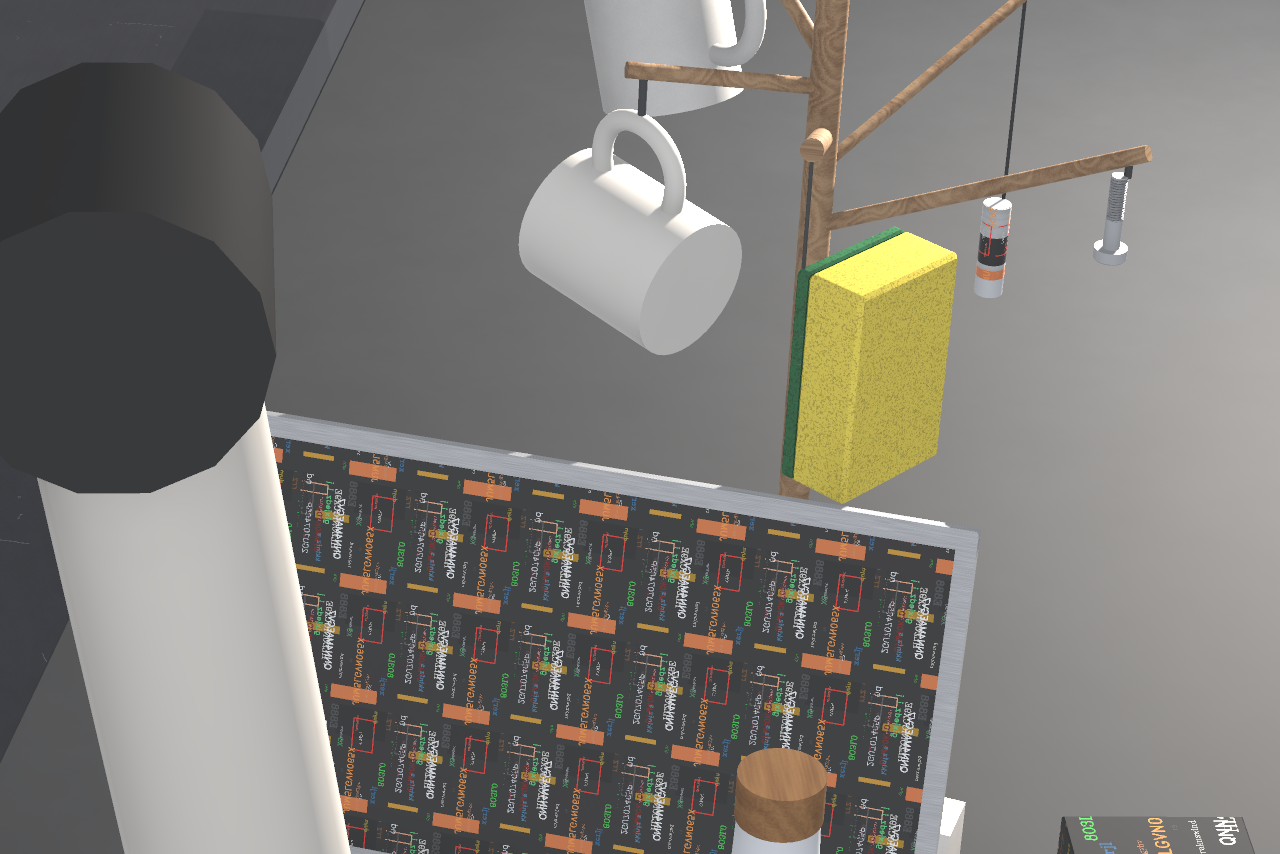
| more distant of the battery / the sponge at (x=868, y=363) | the battery |
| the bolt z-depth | 1.55 m |
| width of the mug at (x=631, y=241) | 0.10 m |
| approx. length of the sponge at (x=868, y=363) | 0.12 m |
